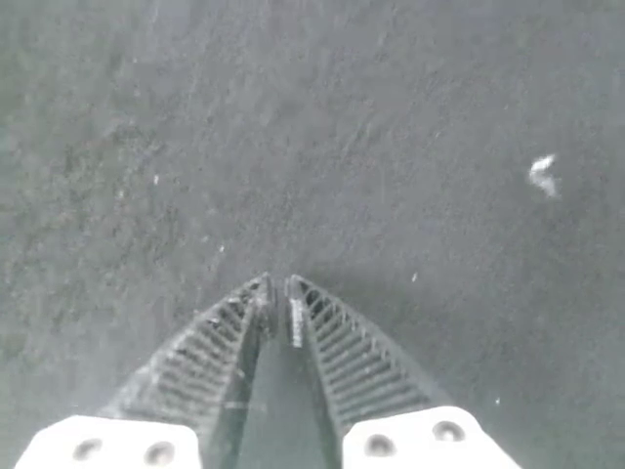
- the spot at pixel column 264, row 264 observed depth (centimetres): 13.5
- depth to the spot at pixel column 307, row 76 (centimetres): 13.8
- viewer distance to the spot at pixel column 488, row 171 (centimetres): 14.3
- real distance the spot at pixel column 409, row 350 to the spot at pixel column 558, row 201 (centimetres): 6.8
- the spot at pixel column 558, row 201 depth from viewpoint (centimetres): 14.5
- distance from camera to the spot at pixel column 459, row 70 (centimetres): 14.3
